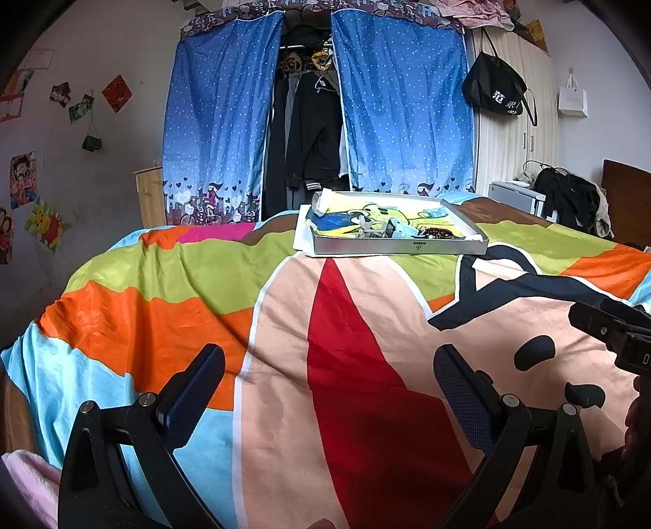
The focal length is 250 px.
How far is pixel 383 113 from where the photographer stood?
979mm

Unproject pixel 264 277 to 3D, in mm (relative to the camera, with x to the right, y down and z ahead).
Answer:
(-100, 6, 392)

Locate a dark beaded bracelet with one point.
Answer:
(438, 233)

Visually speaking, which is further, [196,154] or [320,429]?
[196,154]

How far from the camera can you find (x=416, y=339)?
0.342 m

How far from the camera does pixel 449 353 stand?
0.289 ft

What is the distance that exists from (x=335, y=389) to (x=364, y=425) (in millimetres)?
65

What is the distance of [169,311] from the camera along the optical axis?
1.104ft

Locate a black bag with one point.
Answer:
[494, 90]

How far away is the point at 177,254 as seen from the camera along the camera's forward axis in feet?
1.596

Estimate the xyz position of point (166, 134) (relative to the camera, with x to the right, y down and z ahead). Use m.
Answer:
(-0.864, -0.754, 0.979)

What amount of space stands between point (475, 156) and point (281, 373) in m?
1.371

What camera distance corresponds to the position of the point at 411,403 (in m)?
0.220

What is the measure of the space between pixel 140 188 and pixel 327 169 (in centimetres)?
128.0

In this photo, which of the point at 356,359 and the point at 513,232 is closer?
the point at 356,359

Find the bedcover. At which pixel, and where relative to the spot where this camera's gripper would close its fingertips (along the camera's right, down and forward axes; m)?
[366,366], offset (0.051, 0.083, 0.168)

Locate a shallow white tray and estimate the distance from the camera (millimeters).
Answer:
(401, 246), 417 millimeters

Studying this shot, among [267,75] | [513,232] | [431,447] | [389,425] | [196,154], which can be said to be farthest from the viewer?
[196,154]

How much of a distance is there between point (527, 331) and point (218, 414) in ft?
1.472

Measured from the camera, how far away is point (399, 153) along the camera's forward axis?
105.7cm

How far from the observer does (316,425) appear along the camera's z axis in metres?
0.199
